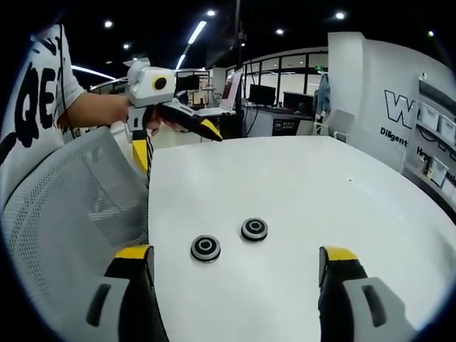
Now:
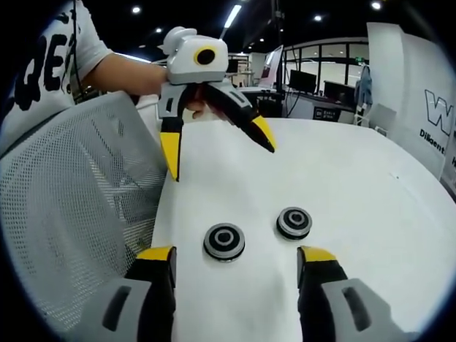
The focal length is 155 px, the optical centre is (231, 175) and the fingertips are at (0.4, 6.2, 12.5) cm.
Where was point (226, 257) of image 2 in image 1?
[209, 258]
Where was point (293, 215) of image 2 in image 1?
[252, 224]
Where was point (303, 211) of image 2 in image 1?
[260, 220]
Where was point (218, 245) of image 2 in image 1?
[202, 250]
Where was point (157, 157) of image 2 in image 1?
[137, 186]
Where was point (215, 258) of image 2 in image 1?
[200, 260]
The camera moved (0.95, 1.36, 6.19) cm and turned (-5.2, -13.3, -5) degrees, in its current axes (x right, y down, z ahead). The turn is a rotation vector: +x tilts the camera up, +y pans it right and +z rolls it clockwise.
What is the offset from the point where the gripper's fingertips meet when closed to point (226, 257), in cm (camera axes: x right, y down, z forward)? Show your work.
In image 1: (209, 258)
Lens distortion: too large to triangulate
Depth ≈ 13.5 cm
Right of the camera ≈ -0.5 cm
Down from the camera ≈ 8.0 cm
Offset = (right, down, depth) - fingertips = (-0.5, 8.0, 13.5) - (0.4, 6.2, 12.5) = (-0.9, 1.8, 1.0) cm
Between the fingers? maybe
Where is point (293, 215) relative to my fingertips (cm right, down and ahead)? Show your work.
In image 1: (252, 224)
Lens distortion: small
With the camera's turn undone = (252, 224) rotated by (5.2, 13.3, 5) degrees = (285, 214)
Parallax in x = 285 - 293 = -8 px, too small to triangulate
Depth ≈ 16.9 cm
Right of the camera ≈ 7.3 cm
Down from the camera ≈ 4.7 cm
Offset = (right, down, depth) - fingertips = (7.3, 4.7, 16.9) - (0.4, 6.2, 12.5) = (6.9, -1.5, 4.4) cm
Between the fingers? no
